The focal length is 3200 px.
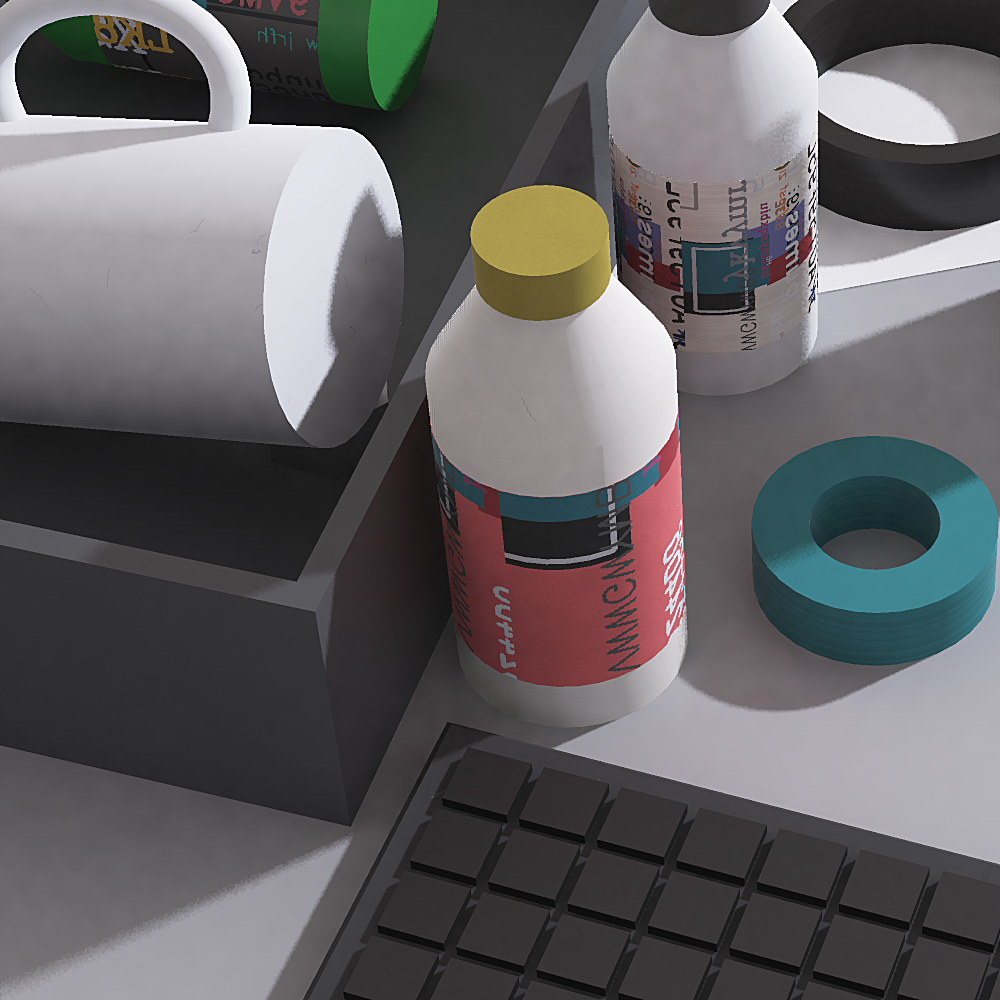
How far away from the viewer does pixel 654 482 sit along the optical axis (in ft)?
2.376

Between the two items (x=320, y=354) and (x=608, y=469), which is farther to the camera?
(x=320, y=354)

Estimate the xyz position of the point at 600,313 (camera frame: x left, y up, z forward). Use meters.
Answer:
(-0.022, 0.041, 0.700)

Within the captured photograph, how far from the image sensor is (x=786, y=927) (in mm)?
702

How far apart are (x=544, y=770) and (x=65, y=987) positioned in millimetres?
120

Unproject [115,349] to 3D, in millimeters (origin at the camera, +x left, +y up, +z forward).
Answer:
(93, 36, 775)

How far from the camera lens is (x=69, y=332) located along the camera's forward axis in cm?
77.8

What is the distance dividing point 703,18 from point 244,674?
19.5 cm

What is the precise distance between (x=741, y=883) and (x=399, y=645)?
104 mm

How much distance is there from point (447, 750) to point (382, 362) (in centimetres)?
11.8

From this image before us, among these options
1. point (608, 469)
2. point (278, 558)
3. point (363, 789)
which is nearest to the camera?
point (608, 469)

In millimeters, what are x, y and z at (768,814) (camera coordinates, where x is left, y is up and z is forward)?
(-61, -72, 729)

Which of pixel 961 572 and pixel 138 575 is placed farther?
pixel 961 572

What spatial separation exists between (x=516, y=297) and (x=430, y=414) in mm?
48

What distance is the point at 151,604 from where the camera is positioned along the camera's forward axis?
71.6 centimetres

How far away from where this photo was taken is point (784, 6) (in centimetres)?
96.0

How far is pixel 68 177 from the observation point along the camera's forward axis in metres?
0.781

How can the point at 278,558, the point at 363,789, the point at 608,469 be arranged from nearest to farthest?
the point at 608,469 < the point at 363,789 < the point at 278,558

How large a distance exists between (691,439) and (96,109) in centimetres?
22.4

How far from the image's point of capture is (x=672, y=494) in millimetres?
737

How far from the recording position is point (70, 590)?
0.723 metres

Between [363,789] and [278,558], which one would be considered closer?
[363,789]

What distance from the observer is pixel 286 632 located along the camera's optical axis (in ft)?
2.320
